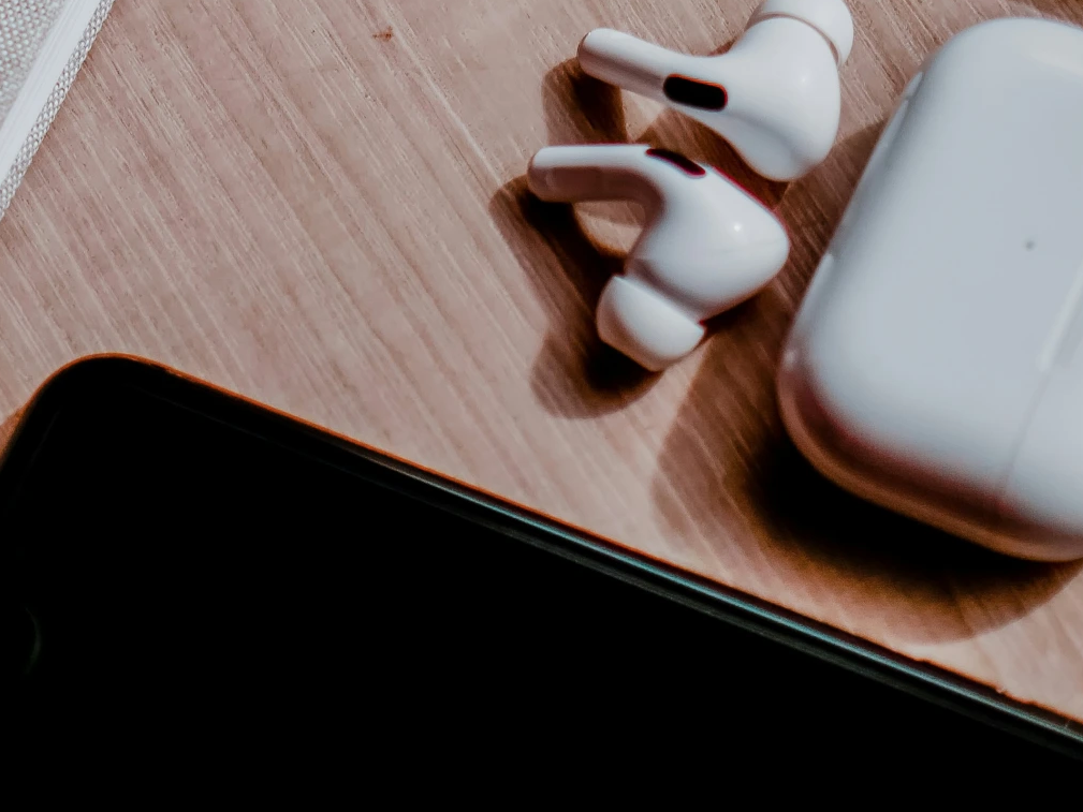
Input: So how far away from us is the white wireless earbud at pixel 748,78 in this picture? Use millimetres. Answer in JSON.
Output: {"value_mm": 280}
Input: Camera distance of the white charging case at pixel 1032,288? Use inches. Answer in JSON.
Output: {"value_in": 10.5}
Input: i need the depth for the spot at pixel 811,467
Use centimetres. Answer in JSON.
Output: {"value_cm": 27.9}
